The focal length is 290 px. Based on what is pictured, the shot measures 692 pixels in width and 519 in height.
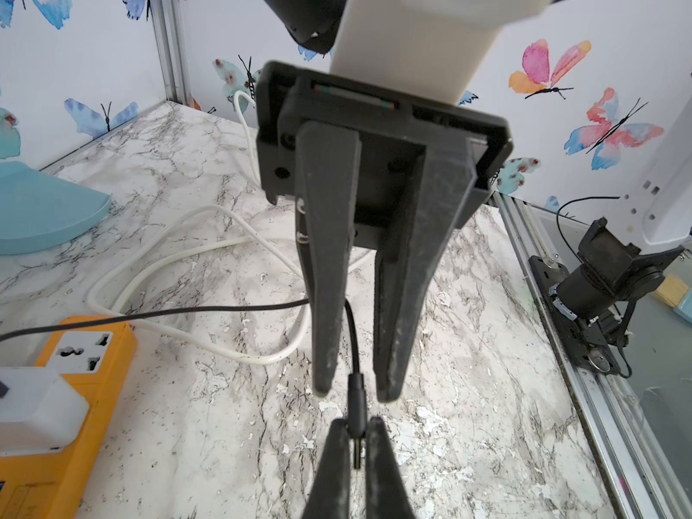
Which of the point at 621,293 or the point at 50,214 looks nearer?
the point at 50,214

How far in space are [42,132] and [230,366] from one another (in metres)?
0.398

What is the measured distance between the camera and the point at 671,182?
30.5 centimetres

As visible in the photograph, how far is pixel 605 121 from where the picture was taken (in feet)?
1.838

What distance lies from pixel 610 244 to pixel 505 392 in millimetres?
227

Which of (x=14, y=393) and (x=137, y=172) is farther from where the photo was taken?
(x=137, y=172)

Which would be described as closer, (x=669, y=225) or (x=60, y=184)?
(x=669, y=225)

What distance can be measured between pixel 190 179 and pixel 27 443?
0.353 metres

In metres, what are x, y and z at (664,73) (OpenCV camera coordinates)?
(0.552, -0.301, 0.501)

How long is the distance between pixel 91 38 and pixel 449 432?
0.670 metres

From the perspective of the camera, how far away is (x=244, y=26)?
554 millimetres

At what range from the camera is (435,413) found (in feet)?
0.987

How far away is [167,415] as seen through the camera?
24.3 centimetres

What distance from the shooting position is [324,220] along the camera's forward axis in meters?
0.083

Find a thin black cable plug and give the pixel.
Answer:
[355,403]

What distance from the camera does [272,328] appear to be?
1.045ft

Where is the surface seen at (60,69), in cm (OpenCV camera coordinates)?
(-37.8, -23.5, 39.6)

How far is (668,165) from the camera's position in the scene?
0.308 m
